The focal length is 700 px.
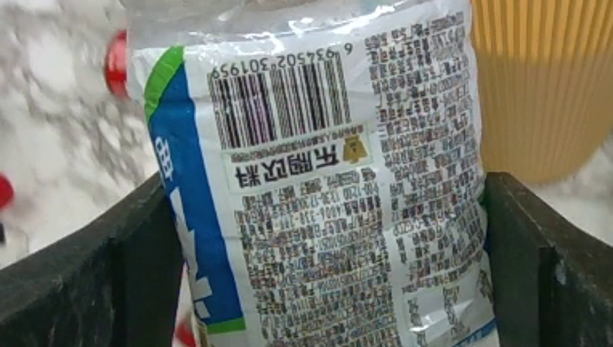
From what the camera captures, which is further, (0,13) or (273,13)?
(0,13)

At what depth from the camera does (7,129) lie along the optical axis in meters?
0.657

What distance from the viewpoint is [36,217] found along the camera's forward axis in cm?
61.0

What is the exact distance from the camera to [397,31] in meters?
0.114

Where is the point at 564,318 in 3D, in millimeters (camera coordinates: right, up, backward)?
(34, -19, -90)

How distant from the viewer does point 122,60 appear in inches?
22.68

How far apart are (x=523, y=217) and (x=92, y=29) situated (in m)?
0.635

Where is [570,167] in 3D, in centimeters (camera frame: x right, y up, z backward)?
(19.0, 0.4, -48.7)

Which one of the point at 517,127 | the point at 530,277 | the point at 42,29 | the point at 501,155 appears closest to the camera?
the point at 530,277

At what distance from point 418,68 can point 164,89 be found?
0.042m

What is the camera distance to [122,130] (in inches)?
24.55

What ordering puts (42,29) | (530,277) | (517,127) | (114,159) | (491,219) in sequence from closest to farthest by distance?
(530,277)
(491,219)
(517,127)
(114,159)
(42,29)

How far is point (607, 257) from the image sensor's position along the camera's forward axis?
0.094 m

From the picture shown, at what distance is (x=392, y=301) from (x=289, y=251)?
21 millimetres

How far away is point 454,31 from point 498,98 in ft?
0.916

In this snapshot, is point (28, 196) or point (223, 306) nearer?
point (223, 306)

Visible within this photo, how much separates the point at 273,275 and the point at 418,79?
0.134ft

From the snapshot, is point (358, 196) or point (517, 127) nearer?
point (358, 196)

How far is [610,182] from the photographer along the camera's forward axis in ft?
1.621

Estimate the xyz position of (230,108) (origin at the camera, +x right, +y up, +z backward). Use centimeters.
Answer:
(-1.2, 1.1, -11.2)

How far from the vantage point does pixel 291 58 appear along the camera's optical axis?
0.111m

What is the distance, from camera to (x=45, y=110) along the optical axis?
0.655 meters
